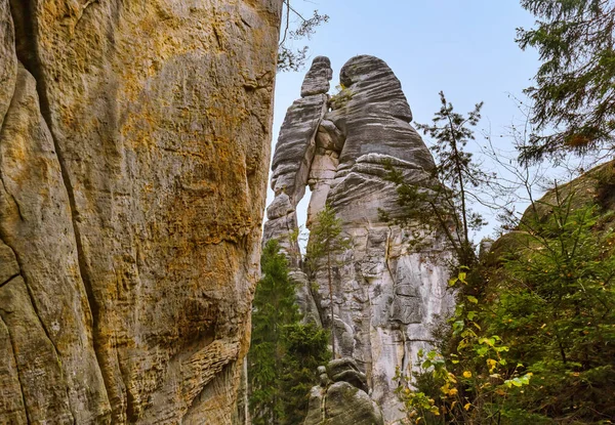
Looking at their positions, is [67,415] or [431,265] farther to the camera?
[431,265]

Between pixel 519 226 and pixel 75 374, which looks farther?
pixel 519 226

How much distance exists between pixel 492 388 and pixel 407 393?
0.89 metres

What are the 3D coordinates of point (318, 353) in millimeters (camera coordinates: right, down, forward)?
(370, 4867, 18734)

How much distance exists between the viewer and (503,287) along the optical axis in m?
6.85

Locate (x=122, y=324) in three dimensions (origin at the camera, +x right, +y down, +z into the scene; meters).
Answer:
(-1.11, 0.67, 3.26)

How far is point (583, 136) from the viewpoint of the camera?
8.57 m

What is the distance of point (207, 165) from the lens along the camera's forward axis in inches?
153

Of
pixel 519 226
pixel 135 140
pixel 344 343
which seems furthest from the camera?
pixel 344 343

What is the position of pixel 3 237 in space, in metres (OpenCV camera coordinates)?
(-1.47, 0.12, 2.63)

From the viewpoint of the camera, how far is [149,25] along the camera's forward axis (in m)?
3.67

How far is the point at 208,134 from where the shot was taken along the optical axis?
3.93 meters

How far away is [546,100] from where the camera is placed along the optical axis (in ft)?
30.7

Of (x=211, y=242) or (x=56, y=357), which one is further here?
(x=211, y=242)

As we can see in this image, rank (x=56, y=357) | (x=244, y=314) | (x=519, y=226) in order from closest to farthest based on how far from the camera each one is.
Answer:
(x=56, y=357) < (x=244, y=314) < (x=519, y=226)

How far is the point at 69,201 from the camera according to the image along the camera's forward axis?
302 centimetres

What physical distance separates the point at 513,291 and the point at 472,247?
18.4 ft

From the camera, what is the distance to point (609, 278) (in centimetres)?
423

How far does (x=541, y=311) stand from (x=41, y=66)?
406 cm

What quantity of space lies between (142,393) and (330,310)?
23.3 m

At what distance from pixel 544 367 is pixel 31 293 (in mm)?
3605

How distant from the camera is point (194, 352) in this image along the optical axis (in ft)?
12.8

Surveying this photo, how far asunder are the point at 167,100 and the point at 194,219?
0.83 m
